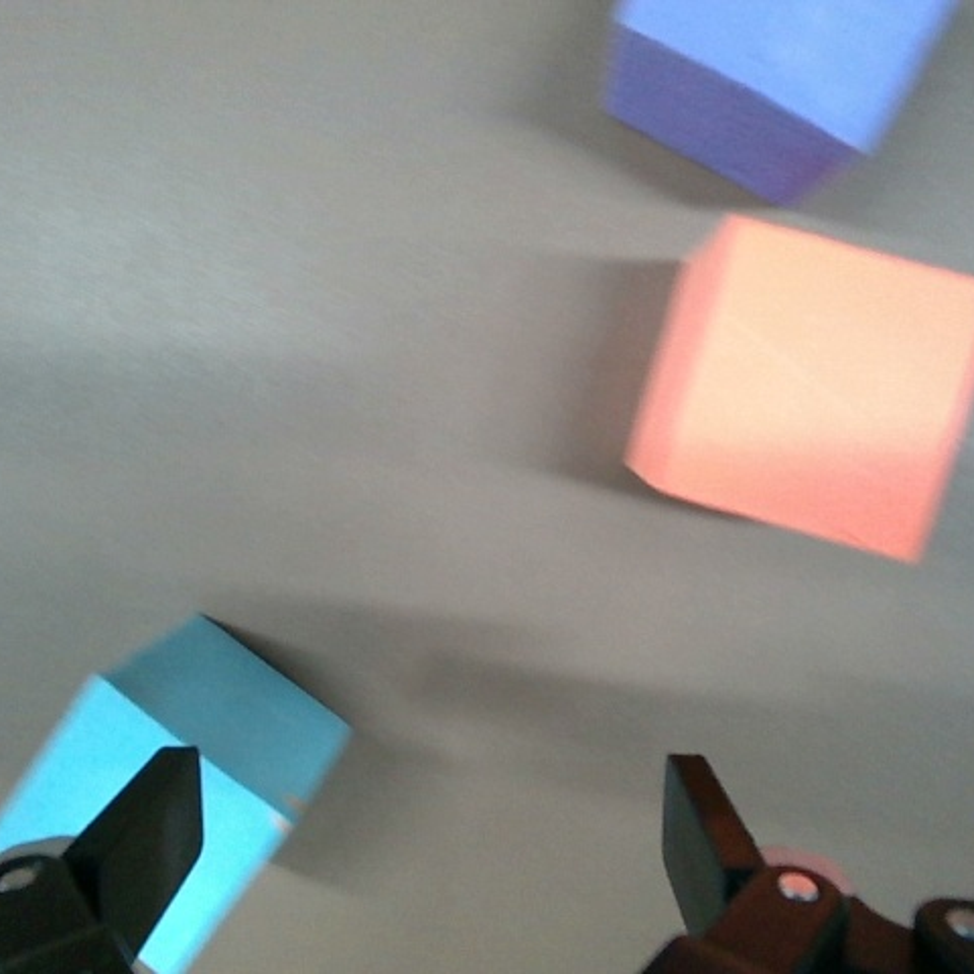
If you slide a card upward over the picture from the bottom, which of the orange block located at (822, 364) or the blue block located at (772, 92) disappears sooner?
Options: the orange block | the blue block
Answer: the orange block
What sign is the blue block located at (772, 92)'s horizontal offset from centre if rightward counts as positive, negative or positive?
Options: positive | negative
Answer: positive
